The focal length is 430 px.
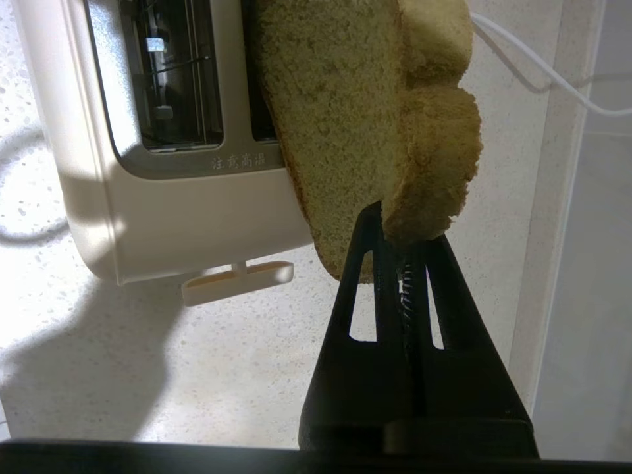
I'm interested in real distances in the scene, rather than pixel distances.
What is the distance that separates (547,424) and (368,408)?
70.8 centimetres

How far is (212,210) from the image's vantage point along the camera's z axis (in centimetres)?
17.6

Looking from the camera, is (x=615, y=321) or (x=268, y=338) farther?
(x=615, y=321)

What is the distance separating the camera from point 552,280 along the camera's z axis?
0.577 m

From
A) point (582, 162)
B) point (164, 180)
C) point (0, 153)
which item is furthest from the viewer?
point (582, 162)

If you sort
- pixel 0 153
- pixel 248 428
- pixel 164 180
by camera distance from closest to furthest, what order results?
pixel 164 180 → pixel 0 153 → pixel 248 428

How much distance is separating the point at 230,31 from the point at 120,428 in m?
0.335

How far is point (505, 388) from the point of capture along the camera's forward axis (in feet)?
0.237

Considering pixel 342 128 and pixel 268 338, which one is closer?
pixel 342 128

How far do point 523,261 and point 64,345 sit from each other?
557mm

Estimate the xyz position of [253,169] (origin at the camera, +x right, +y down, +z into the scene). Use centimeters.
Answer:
(-2.6, -2.8, 17.9)

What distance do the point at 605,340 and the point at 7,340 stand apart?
0.640 m

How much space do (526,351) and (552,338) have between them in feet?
0.153

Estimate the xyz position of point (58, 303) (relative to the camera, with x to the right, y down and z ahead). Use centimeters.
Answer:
(-18.3, 4.7, 31.3)

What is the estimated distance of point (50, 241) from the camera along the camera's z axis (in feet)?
0.990

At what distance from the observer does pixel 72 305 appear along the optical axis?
12.52 inches

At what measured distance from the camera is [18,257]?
0.295 m

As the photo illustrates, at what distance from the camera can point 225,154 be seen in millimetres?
172

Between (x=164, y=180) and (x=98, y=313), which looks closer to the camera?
(x=164, y=180)

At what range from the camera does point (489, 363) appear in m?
0.077

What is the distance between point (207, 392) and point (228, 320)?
0.232ft

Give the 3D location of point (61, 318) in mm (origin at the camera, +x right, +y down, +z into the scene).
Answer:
(-182, 58, 316)

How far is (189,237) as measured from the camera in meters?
0.175
